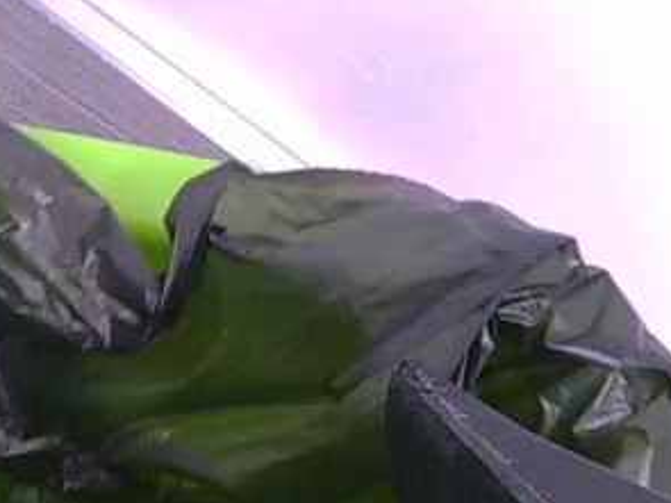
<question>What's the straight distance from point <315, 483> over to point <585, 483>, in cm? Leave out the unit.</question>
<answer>9.4</answer>
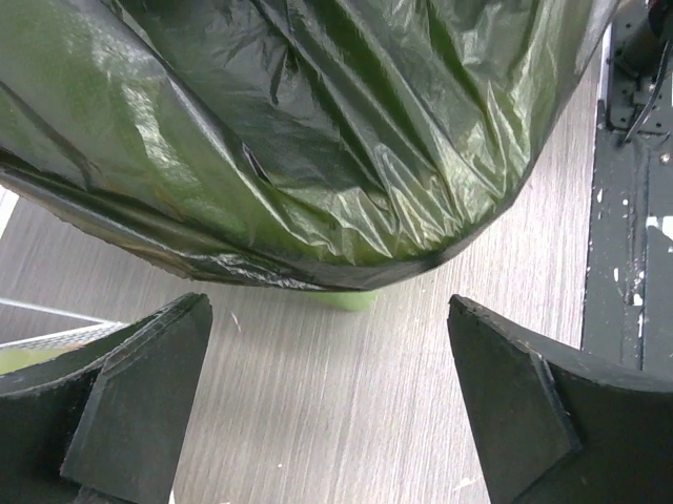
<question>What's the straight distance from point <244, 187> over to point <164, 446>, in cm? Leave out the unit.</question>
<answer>7.2</answer>
